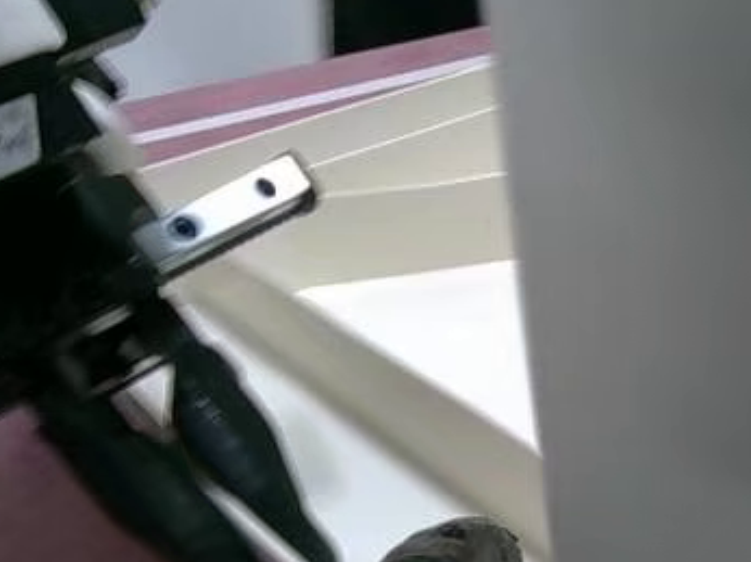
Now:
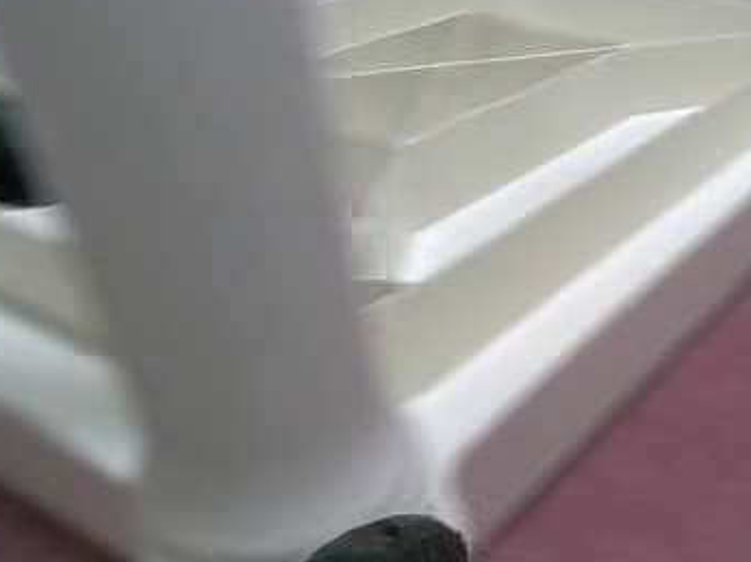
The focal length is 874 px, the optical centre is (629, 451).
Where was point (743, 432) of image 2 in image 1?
out of view
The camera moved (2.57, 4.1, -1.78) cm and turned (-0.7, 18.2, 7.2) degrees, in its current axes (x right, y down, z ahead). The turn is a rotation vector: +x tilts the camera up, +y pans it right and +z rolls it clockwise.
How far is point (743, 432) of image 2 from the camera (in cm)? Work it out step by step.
In image 1: out of view, so can't triangulate
Depth by eye ≈ 24.4 cm
